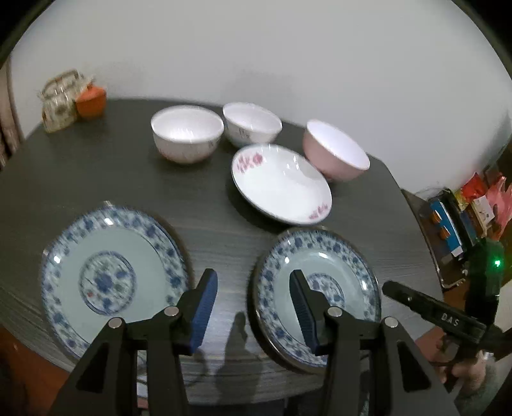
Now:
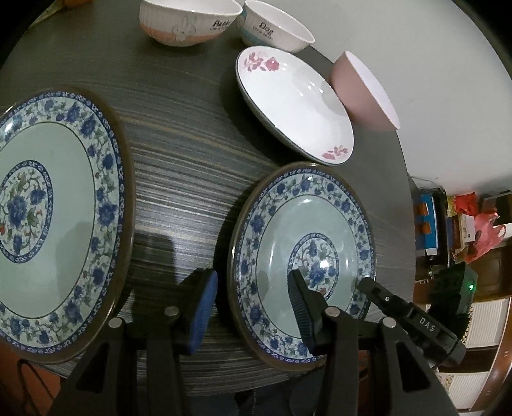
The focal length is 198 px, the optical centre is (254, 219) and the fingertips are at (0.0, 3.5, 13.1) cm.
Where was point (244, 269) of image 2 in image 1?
[265, 303]
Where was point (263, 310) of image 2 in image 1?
[285, 330]
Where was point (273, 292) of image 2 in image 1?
[291, 317]
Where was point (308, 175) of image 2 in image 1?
[298, 236]
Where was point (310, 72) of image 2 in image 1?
[285, 154]
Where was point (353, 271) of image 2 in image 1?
[357, 294]
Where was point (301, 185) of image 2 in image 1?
[295, 244]
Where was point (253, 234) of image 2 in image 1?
[267, 282]
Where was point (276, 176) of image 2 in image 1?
[274, 243]
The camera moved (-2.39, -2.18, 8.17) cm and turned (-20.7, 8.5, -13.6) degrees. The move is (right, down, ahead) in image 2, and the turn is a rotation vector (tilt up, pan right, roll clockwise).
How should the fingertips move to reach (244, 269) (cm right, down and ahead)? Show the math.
In image 1: (265, 303)
Lens distortion: too large to triangulate
Estimated depth ≈ 13.0 cm
Right of the camera = (x − centre x) × depth ÷ focal length = (244 − 254) × 13.0 ÷ 198 = -0.7 cm
Down from the camera = (y − centre y) × depth ÷ focal length = (269 − 219) × 13.0 ÷ 198 = 3.3 cm
From the fingertips = (right, down, depth) − fingertips = (-0.7, 3.3, 13.0) − (0.0, 3.5, 13.1) = (-0.7, -0.2, -0.1) cm
Would the fingertips close on that exact spot? yes
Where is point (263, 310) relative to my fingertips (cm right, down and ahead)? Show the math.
In image 1: (285, 330)
Lens distortion: too large to triangulate
Estimated depth ≈ 13.8 cm
Right of the camera ≈ 0.7 cm
Down from the camera ≈ 6.8 cm
From the fingertips = (right, down, depth) − fingertips = (0.7, 6.8, 13.8) − (0.0, 3.5, 13.1) = (0.7, 3.3, 0.7) cm
Would the fingertips close on that exact spot? no
